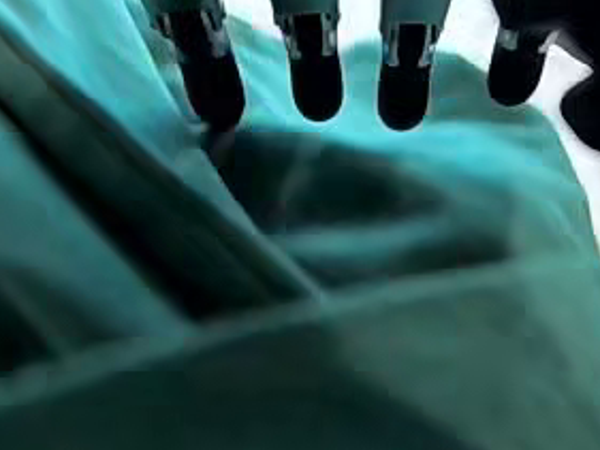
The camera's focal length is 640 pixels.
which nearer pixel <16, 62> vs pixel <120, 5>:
pixel <16, 62>
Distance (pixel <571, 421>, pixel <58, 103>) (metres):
0.124
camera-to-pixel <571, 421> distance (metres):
0.130
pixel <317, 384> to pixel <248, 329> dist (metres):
0.016
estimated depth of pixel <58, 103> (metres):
0.138
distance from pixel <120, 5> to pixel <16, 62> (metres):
0.034
